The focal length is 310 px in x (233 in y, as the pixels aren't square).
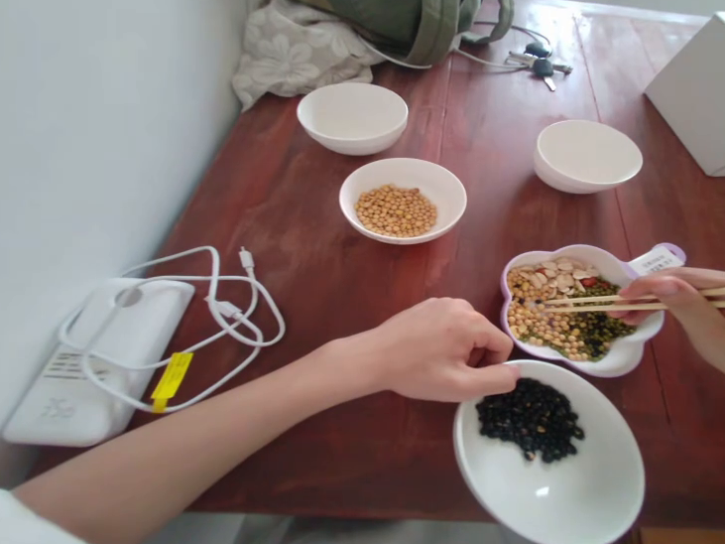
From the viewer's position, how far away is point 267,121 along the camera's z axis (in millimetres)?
408

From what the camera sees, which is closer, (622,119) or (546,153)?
(546,153)

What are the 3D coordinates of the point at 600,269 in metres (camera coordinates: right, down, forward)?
(0.232, 0.000, 0.270)

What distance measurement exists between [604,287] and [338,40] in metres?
0.50

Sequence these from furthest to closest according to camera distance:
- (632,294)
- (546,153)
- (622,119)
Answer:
(622,119) → (546,153) → (632,294)

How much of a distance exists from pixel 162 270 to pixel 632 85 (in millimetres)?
714

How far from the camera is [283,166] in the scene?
0.38 meters

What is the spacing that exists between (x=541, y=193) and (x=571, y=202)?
3.8cm

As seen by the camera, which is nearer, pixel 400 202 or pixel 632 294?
pixel 632 294

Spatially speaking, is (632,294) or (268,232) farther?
(268,232)

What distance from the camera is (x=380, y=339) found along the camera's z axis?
25.6cm

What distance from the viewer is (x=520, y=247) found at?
308 mm

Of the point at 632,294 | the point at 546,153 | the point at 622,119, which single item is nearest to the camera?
the point at 632,294

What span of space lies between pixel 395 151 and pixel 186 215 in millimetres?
247

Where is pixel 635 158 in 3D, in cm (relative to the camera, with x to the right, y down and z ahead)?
(28.9, -15.7, 26.2)

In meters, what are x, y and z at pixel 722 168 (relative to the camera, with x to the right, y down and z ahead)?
(0.435, -0.162, 0.276)

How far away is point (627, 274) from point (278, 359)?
0.33 m

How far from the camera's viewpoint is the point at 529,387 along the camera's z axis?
250 mm

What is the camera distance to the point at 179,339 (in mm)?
335

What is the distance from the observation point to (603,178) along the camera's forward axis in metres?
0.27

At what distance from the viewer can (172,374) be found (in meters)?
0.29

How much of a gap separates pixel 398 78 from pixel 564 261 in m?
0.41

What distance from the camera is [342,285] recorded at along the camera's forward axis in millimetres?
324
